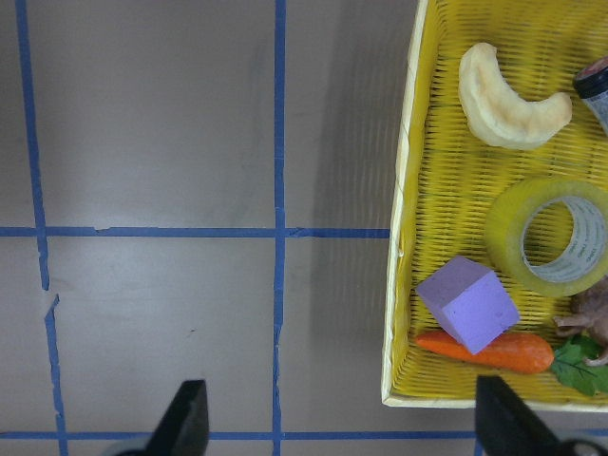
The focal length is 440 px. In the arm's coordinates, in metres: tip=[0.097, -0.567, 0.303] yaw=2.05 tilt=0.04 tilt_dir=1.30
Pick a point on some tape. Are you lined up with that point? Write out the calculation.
Tape: pixel (581, 265)
Where the gripper would land: (310, 243)
Offset right in the image ≈ 0.261 m
Offset up in the image ≈ -0.020 m
Image right, in the arm's axes = (cos(yaw), sin(yaw)) = (cos(2.05), sin(2.05)) = (-0.461, 0.887)
Image up, in the arm's axes = (-sin(yaw), cos(yaw)) = (-0.887, -0.461)
Move = offset right × image right + offset up × image up = 0.261 × (-0.461, 0.887) + (-0.020) × (-0.887, -0.461) = (-0.103, 0.241) m
Goal = tip + move = (0.097, -0.567) + (-0.103, 0.241) = (-0.006, -0.326) m
Length of the move = √((-0.103)² + 0.241²) = 0.262 m
Lined up (within 0.02 m)? 0.262 ≥ 0.02, so no
